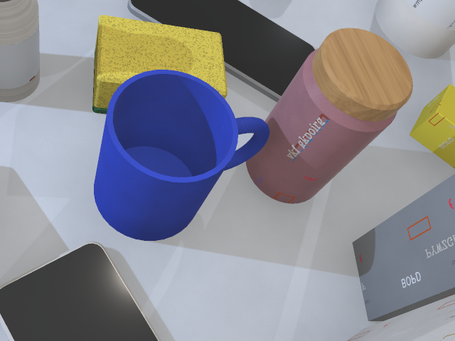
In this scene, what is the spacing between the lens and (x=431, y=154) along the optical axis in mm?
437

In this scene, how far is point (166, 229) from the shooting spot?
1.007ft

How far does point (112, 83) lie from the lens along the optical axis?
12.76 inches

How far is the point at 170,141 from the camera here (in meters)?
0.340

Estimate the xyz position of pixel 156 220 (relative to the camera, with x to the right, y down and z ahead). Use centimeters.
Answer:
(-4.2, 2.9, 29.1)

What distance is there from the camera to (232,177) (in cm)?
36.2

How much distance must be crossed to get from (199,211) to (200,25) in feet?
0.542

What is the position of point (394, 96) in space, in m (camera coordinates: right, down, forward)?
(0.090, -0.040, 0.269)

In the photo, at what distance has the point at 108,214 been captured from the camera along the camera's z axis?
0.308 metres

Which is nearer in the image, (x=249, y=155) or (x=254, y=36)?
(x=249, y=155)

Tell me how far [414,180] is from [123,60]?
0.254m

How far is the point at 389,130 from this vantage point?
0.435 m

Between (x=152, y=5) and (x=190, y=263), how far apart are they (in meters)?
0.216

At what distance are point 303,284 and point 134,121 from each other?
15.7 cm

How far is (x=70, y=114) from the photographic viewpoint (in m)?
0.346

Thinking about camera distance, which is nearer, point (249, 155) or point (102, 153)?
point (102, 153)

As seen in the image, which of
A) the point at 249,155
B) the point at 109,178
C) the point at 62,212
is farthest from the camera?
the point at 249,155
